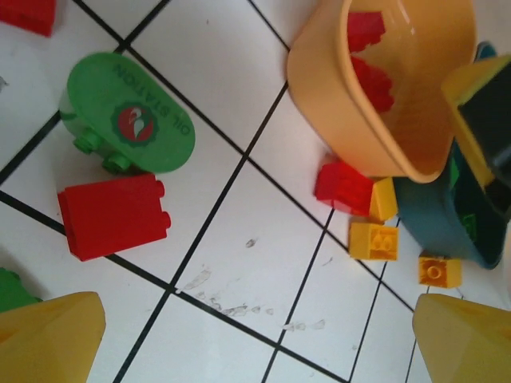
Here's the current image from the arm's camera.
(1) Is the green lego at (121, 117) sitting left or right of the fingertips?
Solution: Left.
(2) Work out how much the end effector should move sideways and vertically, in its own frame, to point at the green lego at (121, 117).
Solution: The in-plane displacement from the gripper axis to the green lego at (121, 117) amounts to 0.062 m left and 0.040 m up.
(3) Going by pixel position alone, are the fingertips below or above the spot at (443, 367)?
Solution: The fingertips appear above the spot at (443, 367) in the photo.
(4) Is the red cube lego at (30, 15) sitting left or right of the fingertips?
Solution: Left.
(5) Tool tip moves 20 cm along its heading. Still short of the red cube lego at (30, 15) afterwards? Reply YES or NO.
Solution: NO
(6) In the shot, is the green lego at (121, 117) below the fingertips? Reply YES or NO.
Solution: NO.
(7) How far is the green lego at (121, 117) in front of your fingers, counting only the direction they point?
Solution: Estimated 0.073 m.
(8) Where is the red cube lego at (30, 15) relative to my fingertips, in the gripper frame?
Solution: The gripper should go 0.100 m left, 0.081 m up and 0.089 m forward.
